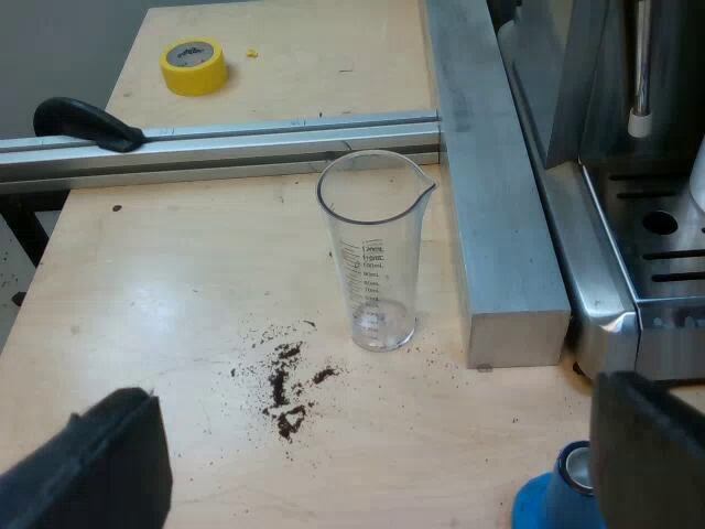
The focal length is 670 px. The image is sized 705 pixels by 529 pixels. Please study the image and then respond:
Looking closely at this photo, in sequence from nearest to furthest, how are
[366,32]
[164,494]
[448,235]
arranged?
[164,494], [448,235], [366,32]

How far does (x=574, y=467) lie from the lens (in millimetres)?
246

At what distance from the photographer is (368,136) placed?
0.486 metres

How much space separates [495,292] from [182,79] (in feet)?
1.171

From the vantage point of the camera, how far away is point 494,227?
38.8 centimetres

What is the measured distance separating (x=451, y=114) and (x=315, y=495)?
0.268m

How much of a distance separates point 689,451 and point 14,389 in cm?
39.4

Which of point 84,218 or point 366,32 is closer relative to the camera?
point 84,218

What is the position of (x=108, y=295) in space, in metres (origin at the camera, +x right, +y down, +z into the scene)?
(-0.165, 0.010, 0.437)

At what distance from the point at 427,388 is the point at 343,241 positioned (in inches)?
4.06

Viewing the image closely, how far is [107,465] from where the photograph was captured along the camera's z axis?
96 millimetres

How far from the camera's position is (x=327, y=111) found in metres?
0.552

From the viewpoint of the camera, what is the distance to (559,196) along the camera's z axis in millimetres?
397

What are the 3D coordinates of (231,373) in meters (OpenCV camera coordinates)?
(-0.076, 0.054, 0.391)

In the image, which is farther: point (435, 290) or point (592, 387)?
point (435, 290)

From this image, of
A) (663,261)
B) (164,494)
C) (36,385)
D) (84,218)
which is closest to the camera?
(164,494)

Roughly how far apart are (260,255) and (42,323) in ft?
0.469

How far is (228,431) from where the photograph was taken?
0.365 m

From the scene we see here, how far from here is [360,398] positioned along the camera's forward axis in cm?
37.3

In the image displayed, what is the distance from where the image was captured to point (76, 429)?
0.099 meters

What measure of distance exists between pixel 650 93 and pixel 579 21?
0.063 meters

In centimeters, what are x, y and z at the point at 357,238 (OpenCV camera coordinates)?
(-0.2, -2.0, 31.9)

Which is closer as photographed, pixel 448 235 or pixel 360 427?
pixel 360 427
